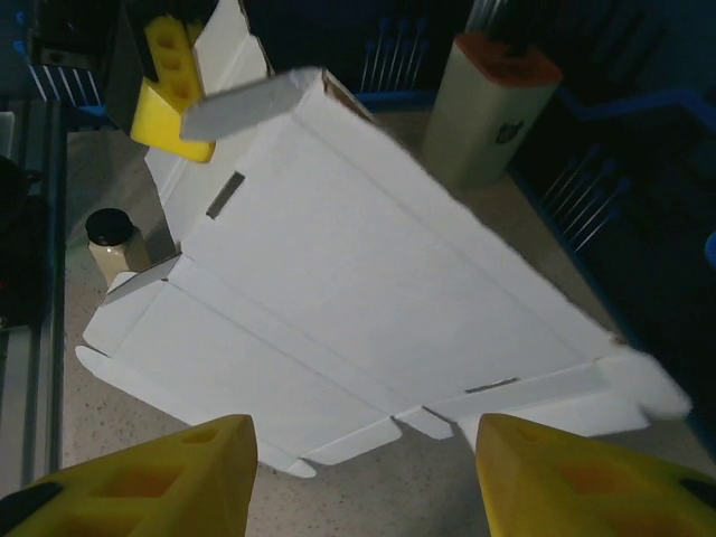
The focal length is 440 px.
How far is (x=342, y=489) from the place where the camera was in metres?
0.446

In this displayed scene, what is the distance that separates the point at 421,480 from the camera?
1.523ft

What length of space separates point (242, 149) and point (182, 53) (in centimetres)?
6.1

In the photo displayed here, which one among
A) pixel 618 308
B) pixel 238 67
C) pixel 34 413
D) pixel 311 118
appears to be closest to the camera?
pixel 311 118

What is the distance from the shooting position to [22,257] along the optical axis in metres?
0.493

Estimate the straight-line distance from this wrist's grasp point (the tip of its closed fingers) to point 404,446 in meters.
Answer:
0.421

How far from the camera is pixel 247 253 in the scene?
0.221 meters

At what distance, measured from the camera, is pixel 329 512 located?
431mm

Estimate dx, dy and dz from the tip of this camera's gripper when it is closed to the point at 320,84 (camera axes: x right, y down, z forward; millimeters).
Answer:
(-14, -95, 48)

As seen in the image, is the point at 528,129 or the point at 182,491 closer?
the point at 182,491

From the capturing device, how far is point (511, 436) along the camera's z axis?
3.01 inches

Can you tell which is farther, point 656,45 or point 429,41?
point 429,41

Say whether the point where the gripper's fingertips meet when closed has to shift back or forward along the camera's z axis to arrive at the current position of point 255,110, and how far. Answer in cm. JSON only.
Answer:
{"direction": "forward", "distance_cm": 5.0}

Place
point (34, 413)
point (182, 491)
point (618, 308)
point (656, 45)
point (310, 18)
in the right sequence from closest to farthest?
1. point (182, 491)
2. point (34, 413)
3. point (656, 45)
4. point (618, 308)
5. point (310, 18)

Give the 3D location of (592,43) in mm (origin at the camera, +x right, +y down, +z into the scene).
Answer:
(345, -341, 643)

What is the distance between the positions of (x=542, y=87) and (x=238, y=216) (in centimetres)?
55.9

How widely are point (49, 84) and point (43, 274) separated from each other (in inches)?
13.83

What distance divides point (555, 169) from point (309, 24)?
485mm

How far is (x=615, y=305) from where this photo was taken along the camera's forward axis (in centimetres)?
67.1

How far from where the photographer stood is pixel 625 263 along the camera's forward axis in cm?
64.9

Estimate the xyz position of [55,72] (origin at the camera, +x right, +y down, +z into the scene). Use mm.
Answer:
(-466, -308, 663)

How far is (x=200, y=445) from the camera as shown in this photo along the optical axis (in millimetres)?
75

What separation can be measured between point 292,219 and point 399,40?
2.460 ft

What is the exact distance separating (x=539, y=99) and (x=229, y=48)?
1.844 feet

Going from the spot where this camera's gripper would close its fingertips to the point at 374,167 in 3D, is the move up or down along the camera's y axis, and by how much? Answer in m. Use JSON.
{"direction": "up", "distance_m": 0.074}

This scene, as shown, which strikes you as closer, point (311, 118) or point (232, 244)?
point (311, 118)

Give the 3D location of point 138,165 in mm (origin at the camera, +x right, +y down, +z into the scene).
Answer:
(-331, -161, 649)
